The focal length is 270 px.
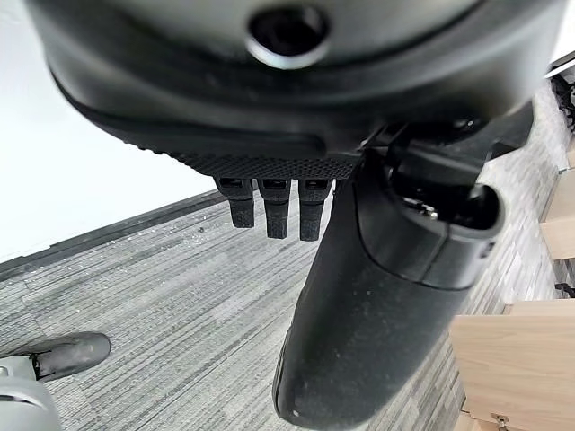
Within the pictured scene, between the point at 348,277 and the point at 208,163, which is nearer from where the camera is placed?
the point at 348,277

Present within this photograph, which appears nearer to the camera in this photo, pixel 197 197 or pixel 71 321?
pixel 71 321

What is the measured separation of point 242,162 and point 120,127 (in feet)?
0.113

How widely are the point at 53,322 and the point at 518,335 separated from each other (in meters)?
1.312

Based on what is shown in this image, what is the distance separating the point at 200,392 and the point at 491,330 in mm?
1025

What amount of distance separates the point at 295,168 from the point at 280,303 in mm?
709

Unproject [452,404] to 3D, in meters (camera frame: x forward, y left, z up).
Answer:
(1.126, -0.630, -0.744)

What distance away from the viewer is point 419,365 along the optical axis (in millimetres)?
68

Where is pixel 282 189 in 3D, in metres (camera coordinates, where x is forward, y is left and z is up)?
(0.137, 0.009, 0.019)

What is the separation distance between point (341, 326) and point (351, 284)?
1.2cm

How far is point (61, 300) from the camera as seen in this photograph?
1.584ft

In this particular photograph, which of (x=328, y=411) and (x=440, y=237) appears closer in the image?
(x=440, y=237)

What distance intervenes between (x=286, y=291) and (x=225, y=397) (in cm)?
28.7

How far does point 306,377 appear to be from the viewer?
7.7cm

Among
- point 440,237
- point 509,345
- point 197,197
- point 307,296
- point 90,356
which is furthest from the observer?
point 509,345

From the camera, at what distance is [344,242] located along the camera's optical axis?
0.198ft

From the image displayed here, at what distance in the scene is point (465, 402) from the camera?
1124 mm

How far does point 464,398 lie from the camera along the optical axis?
114.3 centimetres

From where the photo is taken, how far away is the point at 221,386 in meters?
0.617

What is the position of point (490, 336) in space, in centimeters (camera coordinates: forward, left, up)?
(102.2, -71.6, -41.7)

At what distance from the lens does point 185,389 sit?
1.881 feet

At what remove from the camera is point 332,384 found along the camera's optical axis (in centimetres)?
7.4

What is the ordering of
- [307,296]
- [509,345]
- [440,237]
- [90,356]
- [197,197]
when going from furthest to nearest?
1. [509,345]
2. [197,197]
3. [90,356]
4. [307,296]
5. [440,237]
